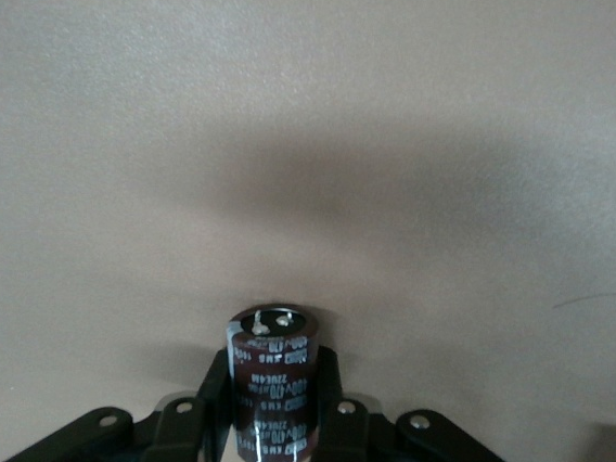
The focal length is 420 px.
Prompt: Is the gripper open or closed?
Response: The gripper is closed around an object, with its fingers held apart by it.

Prompt: Which sits further from the lens, the spot at [77, 296] or the capacitor seen at [270, 384]?
Response: the spot at [77, 296]

Prompt: Checking: how far is the spot at [87, 209] from my camera right now? (in cm)
Response: 14.7cm

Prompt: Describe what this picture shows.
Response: A black gripper holds a dark brown cylindrical capacitor with white printing and two metal terminals on top, in front of a plain greyish-beige surface.

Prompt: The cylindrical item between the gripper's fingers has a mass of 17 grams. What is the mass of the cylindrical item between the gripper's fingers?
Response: 17 grams

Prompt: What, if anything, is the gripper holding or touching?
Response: A dark brown capacitor

Prompt: I want to know how far the spot at [407, 64] is from the camera. (in cm)
Response: 13.3cm

